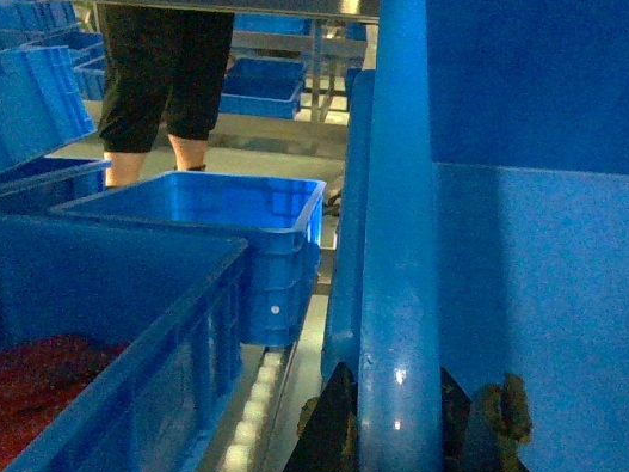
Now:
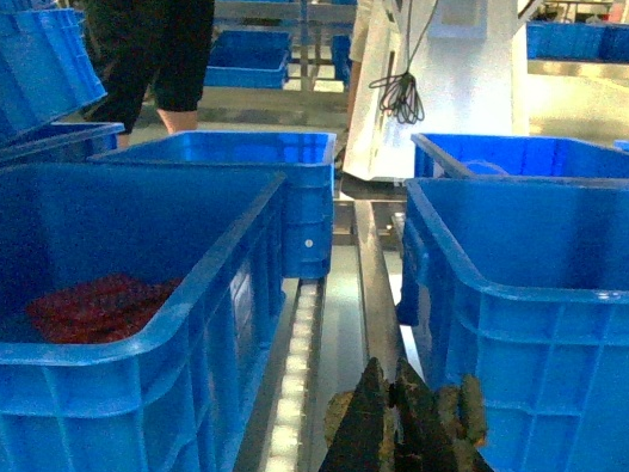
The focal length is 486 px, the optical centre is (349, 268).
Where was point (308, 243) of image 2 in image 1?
[274, 309]
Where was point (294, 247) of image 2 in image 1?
[259, 314]
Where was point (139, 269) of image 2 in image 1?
[92, 329]
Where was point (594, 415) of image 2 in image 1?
out of view
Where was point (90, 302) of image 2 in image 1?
[24, 373]
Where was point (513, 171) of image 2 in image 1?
hidden
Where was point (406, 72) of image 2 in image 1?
hidden
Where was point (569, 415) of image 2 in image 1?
out of view
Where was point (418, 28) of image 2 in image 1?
hidden
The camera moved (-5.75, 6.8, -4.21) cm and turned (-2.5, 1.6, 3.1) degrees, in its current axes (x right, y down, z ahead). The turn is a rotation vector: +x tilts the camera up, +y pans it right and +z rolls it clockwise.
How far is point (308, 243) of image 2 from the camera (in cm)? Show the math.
Same point in image 1: (274, 309)
Lens distortion: small
Without the rotation = (274, 309) rotated by (2.5, -1.6, -3.1) degrees = (262, 292)
Shift in y = 292 − 243 = 49 px
Pixels from centre = 292 − 268 = 24 px
Depth = (focal length × move down − pixels from centre × move ahead) / shift = (486 × 6.8 − 24 × (-4.21)) / 49 = (3304.8 − (-101.04)) / 49 = 3405.84 / 49 = 69.5 cm
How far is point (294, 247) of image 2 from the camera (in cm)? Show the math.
Same point in image 1: (259, 314)
Lens distortion: small
Without the rotation = (259, 314) rotated by (2.5, -1.6, -3.1) degrees = (247, 298)
Shift in y = 298 − 247 = 51 px
Pixels from centre = 298 − 268 = 30 px
Depth = (focal length × move down − pixels from centre × move ahead) / shift = (486 × 6.8 − 30 × (-4.21)) / 51 = (3304.8 − (-126.3)) / 51 = 3431.1 / 51 = 67.3 cm
